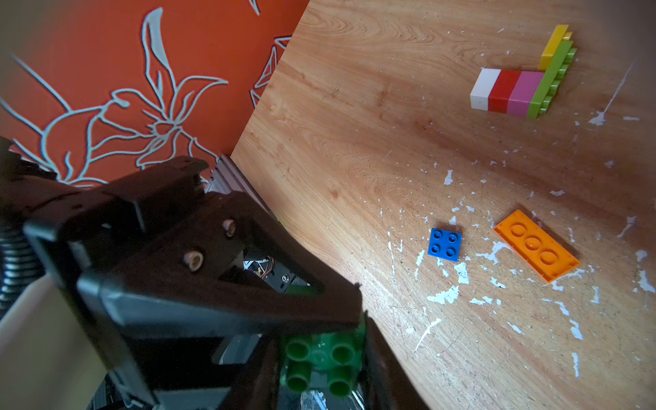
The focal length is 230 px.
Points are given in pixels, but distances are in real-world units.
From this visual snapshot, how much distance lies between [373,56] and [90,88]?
0.54m

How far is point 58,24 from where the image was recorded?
37.8 centimetres

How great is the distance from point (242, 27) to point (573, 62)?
1.928ft

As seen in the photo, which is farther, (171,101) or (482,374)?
(171,101)

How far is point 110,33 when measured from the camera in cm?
41.7

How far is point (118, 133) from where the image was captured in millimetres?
497

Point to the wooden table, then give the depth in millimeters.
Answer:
[354, 123], 407 millimeters

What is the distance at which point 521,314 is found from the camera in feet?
0.78

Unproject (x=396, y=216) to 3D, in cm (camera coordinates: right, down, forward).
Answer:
(11.0, 2.2, 33.3)

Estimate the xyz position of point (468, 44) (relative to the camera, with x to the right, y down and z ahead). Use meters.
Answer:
(0.206, -0.201, 0.318)

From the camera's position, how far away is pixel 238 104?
0.62 meters

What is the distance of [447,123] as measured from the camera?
0.32 metres

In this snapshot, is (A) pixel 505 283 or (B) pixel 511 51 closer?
(A) pixel 505 283

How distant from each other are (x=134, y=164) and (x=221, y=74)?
28.7cm

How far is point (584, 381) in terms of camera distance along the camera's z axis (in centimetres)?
20.7

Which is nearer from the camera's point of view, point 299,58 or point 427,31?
point 427,31

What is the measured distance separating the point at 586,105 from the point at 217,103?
2.152 feet

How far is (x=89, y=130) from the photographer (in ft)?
1.53
